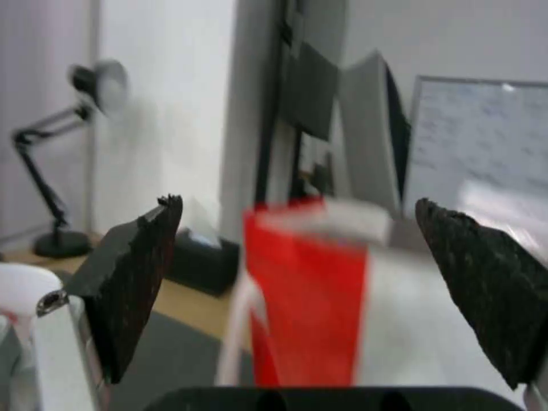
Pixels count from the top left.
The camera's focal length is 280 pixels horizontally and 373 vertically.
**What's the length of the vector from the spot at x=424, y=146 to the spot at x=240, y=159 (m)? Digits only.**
2.01

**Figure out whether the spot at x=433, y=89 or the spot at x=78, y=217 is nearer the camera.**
spot at x=78, y=217

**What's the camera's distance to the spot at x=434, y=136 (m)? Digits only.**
2.35

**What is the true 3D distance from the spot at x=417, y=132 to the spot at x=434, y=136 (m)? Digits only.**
0.14

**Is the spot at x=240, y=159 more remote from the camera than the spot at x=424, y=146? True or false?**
false

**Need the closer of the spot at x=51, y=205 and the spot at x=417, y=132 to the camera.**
spot at x=51, y=205

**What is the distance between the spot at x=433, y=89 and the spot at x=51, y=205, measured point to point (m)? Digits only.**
2.59

